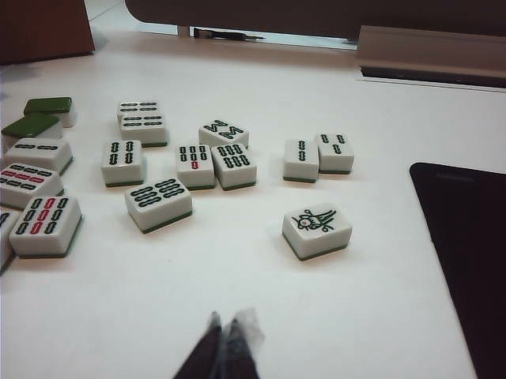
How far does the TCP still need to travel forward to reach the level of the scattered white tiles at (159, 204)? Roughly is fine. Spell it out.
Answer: one hundred sixty-nine millimetres
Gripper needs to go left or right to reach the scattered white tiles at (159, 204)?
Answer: left
